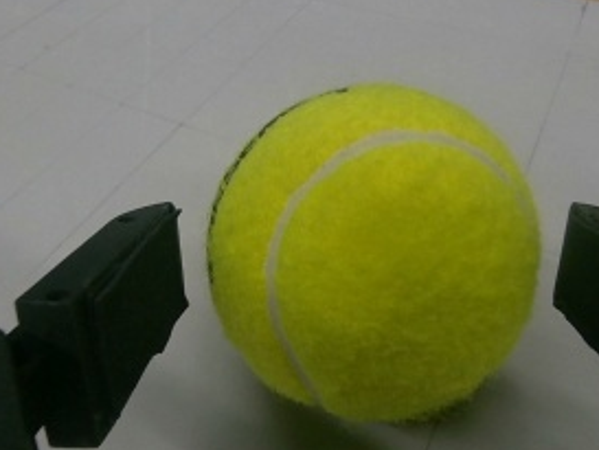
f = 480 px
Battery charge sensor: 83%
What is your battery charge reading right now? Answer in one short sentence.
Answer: My battery charge is at 83%.
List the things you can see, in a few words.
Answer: A tennis ball, two gripper fingers, tiled floor
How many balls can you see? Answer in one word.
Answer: One
Give me the range from the camera to the surface at x=431, y=266. (in meters)
Answer: Around 0.068 metres.
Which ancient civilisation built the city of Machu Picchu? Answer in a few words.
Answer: The Inca
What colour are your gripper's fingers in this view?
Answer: Black
